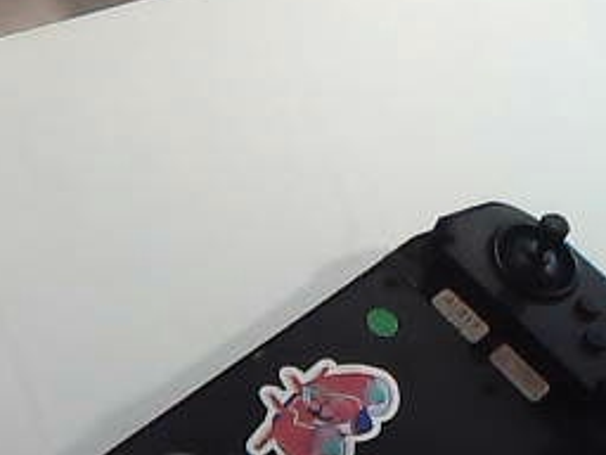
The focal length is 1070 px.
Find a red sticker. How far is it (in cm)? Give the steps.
Location: (327, 408)
Opposite edges: (263, 404), (380, 431)
Apparent span = √((380 − 263)² + (431 − 404)²) = 120 px
Actual span ≈ 3.6 cm
Distance = focal length × actual span ÷ apparent span = 1070 × 3.6 ÷ 120 = 32.1 cm
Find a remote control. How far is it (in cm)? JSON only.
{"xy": [403, 427], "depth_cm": 32.4}
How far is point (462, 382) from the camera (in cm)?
34.2
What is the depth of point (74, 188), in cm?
37.2
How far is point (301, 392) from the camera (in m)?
0.322
